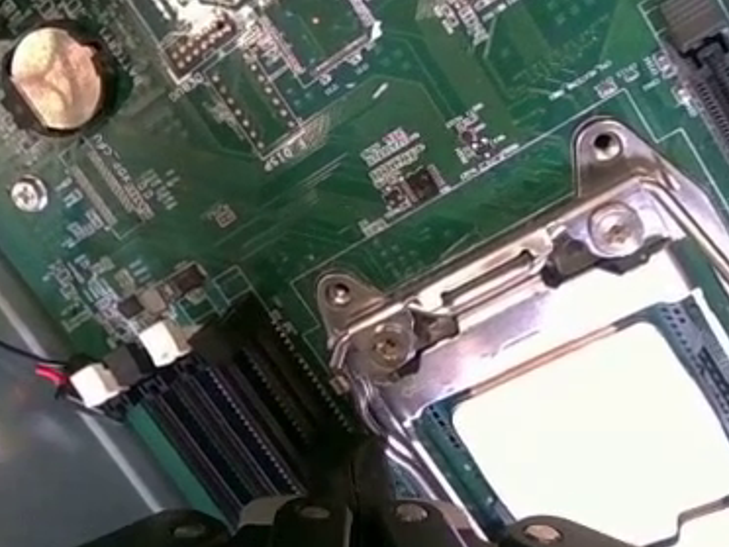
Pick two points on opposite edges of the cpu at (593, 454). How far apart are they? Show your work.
True size ~ 4.3 cm
Endpoints: (502, 502), (705, 396)
Apparent size = sqrt((705 - 502)**2 + (502 - 396)**2) = 229 px
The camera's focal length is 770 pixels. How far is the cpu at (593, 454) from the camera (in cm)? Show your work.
Distance = focal length * true size / apparent size = 770 * 4.3 / 229 = 14.5 cm
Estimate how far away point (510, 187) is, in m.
0.140
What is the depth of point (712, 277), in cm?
13.4
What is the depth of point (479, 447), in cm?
15.1
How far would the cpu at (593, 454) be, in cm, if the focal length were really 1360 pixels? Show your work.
Distance = focal length * true size / apparent size = 1360 * 4.3 / 229 = 25.5 cm
